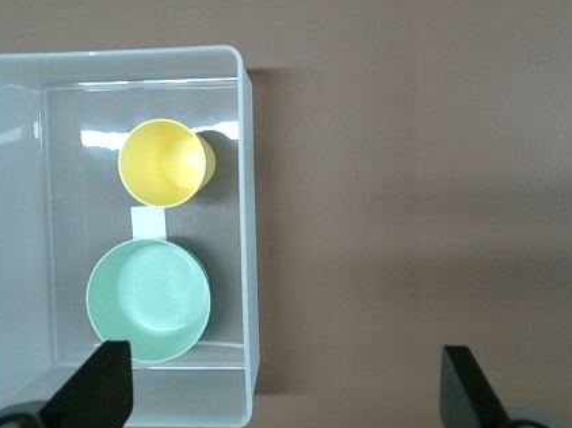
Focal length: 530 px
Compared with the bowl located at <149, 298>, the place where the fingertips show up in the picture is lower.
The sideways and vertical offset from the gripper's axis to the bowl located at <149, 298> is 16.8 cm to the left and 9.7 cm down.
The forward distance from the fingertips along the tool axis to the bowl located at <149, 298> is 37.1 cm.
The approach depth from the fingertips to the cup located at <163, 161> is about 36.8 cm.
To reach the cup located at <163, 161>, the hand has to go left.
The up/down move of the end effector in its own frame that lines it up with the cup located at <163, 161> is 4.5 cm up.
